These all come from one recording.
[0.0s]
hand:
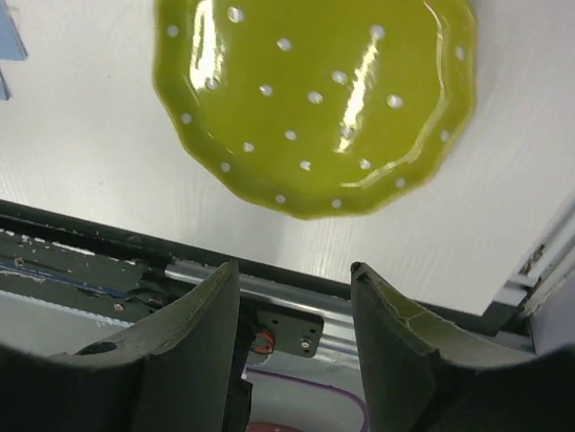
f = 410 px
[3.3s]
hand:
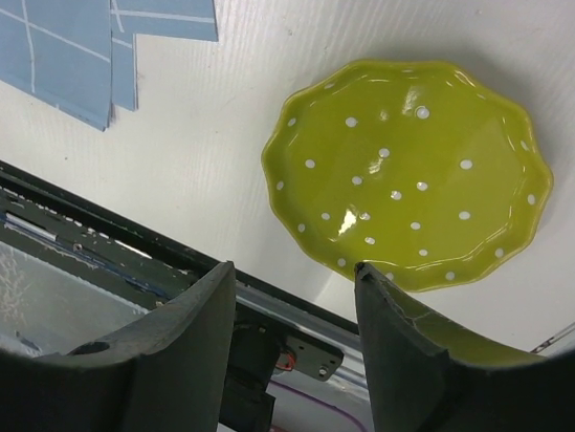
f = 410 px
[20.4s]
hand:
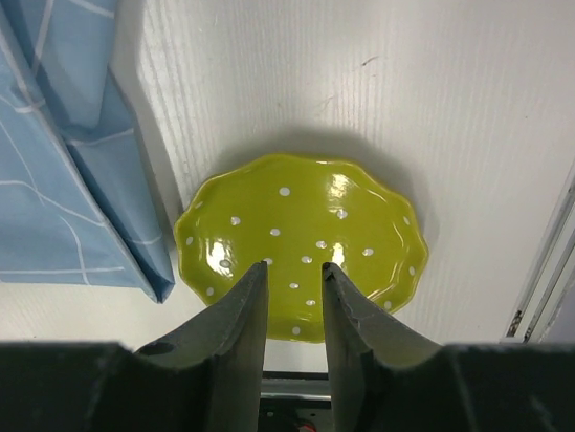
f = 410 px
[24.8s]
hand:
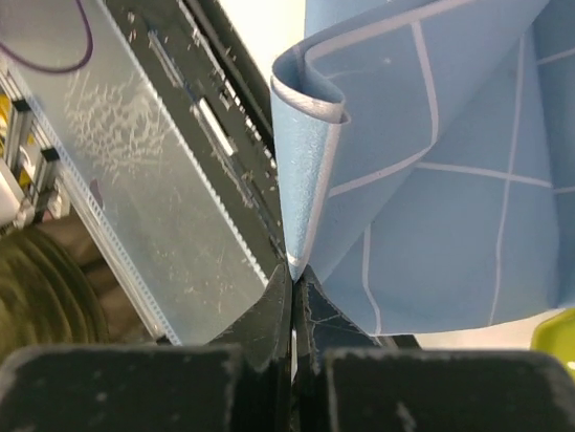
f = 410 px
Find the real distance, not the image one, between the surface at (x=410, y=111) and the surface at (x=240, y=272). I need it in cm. 43.6 cm
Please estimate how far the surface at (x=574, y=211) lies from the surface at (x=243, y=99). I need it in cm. 30.7 cm
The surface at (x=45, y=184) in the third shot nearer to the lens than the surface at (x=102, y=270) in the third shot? yes
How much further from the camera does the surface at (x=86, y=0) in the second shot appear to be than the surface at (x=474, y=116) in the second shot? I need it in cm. 5.3 cm
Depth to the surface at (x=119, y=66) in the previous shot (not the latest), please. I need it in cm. 26.1 cm
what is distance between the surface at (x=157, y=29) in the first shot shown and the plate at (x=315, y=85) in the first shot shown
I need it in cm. 9.9 cm
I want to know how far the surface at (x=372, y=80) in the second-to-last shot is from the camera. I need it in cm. 25.3 cm
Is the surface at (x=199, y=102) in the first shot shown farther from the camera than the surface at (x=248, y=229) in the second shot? no
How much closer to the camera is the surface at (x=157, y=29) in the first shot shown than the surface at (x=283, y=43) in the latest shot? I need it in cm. 12.0 cm
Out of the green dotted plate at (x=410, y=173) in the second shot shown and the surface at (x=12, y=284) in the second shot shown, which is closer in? the green dotted plate at (x=410, y=173) in the second shot shown
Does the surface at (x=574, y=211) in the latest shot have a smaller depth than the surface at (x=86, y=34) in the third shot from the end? yes
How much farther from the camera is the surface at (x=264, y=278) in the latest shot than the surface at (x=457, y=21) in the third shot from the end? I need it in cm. 28.1 cm
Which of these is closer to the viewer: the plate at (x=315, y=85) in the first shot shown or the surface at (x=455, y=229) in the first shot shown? the plate at (x=315, y=85) in the first shot shown
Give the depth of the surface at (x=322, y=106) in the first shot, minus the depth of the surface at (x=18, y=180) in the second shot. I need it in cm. -20.7 cm
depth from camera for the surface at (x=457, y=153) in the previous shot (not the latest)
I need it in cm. 27.7 cm
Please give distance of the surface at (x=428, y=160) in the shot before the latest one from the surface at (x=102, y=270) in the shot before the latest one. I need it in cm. 27.4 cm
